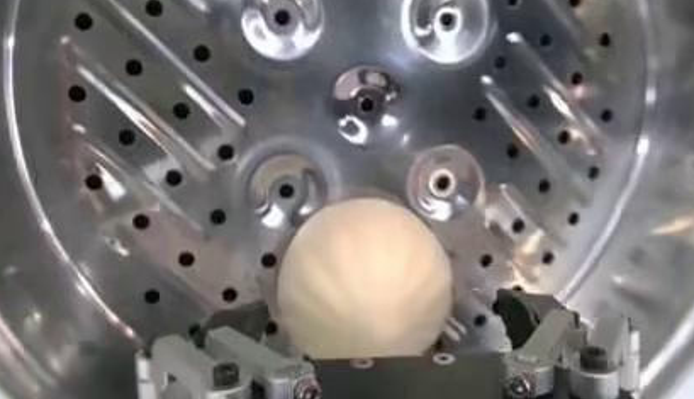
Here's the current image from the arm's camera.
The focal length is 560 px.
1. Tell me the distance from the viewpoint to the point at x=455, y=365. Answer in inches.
6.3 inches.
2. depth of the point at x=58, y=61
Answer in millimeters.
212 millimeters.
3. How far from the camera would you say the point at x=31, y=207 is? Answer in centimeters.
21.8 centimeters.
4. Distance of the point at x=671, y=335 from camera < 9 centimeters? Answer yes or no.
No.
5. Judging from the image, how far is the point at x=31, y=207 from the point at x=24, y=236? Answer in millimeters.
14 millimeters.
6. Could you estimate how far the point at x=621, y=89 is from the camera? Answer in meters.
0.265 meters.
